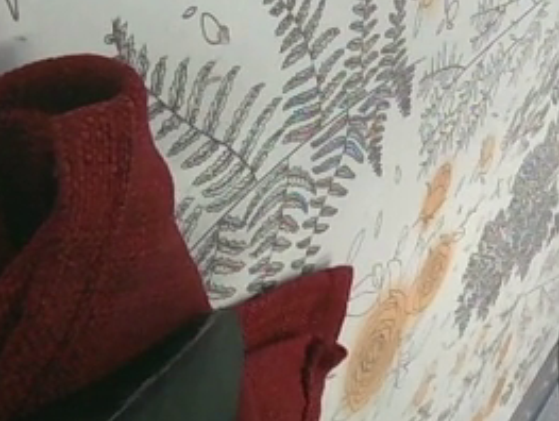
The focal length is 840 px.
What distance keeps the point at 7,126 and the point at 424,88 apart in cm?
14.8

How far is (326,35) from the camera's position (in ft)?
0.589

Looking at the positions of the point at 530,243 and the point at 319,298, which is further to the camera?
the point at 530,243

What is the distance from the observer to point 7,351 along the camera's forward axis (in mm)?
106

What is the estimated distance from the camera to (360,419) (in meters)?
0.285

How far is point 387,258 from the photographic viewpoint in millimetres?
256

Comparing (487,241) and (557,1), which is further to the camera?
(487,241)

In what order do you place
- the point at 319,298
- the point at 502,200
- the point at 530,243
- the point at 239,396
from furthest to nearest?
the point at 530,243 > the point at 502,200 > the point at 319,298 > the point at 239,396

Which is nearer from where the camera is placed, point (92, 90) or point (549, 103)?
point (92, 90)

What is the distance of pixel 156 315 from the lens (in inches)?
5.03

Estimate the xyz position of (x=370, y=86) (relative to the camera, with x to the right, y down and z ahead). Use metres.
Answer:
(0.023, -0.031, 0.206)

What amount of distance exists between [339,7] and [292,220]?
49 mm

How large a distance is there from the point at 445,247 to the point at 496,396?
0.224 meters

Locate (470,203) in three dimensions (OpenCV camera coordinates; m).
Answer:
(0.073, -0.003, 0.312)

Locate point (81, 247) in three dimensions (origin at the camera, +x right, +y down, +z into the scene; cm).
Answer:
(-2.5, 0.5, 11.1)

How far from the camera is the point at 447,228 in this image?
11.65 inches

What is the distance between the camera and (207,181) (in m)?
0.161

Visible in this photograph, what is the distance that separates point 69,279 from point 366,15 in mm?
108

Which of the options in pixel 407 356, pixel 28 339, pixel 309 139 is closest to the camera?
pixel 28 339

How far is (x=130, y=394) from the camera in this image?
105mm

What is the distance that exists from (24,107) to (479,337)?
0.323 meters

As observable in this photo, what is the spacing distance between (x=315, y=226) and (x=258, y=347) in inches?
1.32

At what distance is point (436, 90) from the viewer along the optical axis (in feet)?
0.797
